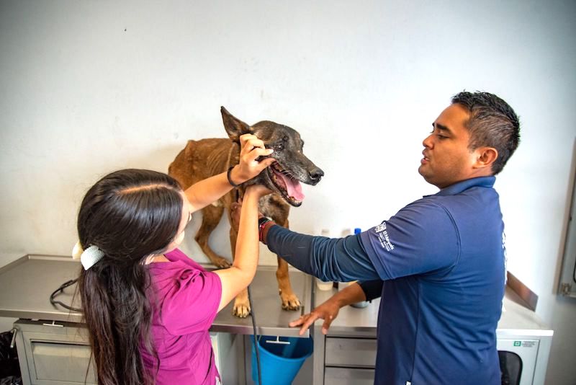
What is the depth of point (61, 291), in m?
1.968
